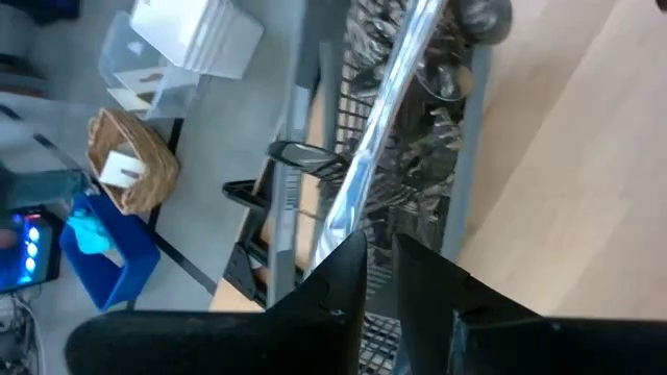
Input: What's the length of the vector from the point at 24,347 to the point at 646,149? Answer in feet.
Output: I get 13.0 ft.
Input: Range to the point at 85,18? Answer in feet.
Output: Looks like 6.8 ft.
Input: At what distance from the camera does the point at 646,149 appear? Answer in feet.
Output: I'd estimate 0.9 ft.
